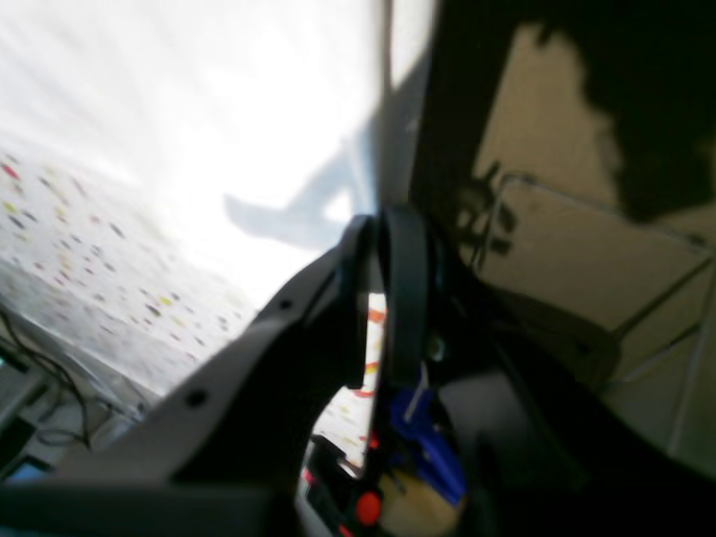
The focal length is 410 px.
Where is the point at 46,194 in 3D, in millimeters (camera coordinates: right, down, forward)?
(-177, -42, 246)

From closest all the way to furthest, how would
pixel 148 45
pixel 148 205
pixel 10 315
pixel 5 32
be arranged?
pixel 148 45, pixel 5 32, pixel 148 205, pixel 10 315

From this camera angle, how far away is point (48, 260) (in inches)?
14.00

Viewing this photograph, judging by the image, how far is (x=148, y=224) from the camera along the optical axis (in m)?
0.21

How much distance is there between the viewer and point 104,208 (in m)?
0.22

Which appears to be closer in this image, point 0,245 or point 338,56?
point 338,56

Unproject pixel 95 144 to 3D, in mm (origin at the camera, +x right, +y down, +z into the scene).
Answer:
(-107, -51, 176)

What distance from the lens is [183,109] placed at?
132mm

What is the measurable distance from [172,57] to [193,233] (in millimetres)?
90

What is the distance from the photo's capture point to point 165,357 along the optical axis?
42.9 cm

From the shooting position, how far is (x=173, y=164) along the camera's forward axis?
15.8cm

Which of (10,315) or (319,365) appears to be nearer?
(319,365)

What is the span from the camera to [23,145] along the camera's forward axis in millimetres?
211

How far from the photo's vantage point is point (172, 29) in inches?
4.32

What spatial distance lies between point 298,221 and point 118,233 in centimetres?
14.4

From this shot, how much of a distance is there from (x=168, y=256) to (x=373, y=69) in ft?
0.58

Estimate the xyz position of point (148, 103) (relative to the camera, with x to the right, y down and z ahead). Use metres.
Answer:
(-0.068, -0.054, 0.138)

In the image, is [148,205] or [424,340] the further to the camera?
[148,205]

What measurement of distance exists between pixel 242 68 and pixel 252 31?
0.01 metres

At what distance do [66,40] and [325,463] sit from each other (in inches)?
12.89

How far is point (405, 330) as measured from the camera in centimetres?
8.8

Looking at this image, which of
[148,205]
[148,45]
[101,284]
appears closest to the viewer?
[148,45]

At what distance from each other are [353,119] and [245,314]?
15.9 cm
